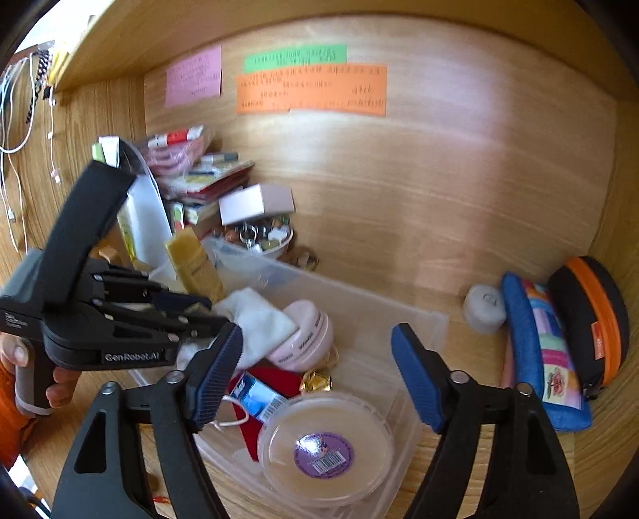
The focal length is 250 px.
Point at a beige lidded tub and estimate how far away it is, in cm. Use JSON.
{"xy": [323, 443], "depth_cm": 9.8}
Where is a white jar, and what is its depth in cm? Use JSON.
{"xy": [484, 306], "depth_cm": 24.6}
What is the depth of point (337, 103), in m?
0.244
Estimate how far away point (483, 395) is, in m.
0.062
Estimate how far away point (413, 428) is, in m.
0.100
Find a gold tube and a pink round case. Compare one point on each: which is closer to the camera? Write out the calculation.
Gold tube: at (196, 264), depth ≈ 21.3 cm
Pink round case: at (307, 334), depth ≈ 17.7 cm
Comparison: 17.7 < 21.3
Answer: pink round case
